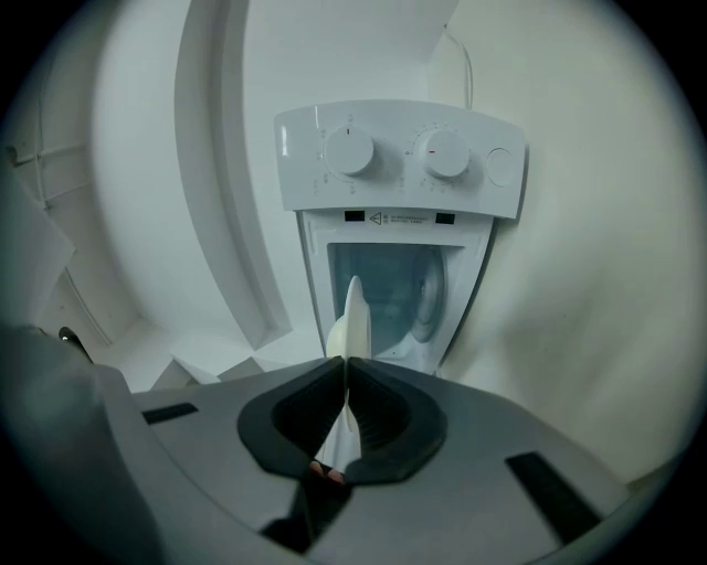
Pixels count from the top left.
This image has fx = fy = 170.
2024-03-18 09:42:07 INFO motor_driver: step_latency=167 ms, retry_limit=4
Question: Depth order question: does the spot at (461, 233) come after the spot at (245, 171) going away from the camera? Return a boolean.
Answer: false

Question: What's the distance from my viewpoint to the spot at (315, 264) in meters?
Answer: 0.220 m

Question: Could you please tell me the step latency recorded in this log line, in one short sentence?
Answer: The step latency recorded is 167 ms.

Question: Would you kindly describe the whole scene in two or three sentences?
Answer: A grey gripper with black jaws holds a slim white object in front of a white appliance that has two round knobs and a bluish see-through window. The appliance stands against pale walls, with a cable running up the wall behind it. The view is through a round fisheye lens, so the corners of the picture are dark.

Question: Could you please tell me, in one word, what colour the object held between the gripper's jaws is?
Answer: White

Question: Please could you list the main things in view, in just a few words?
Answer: Gripper, white object, white appliance with knobs, cable, pale walls

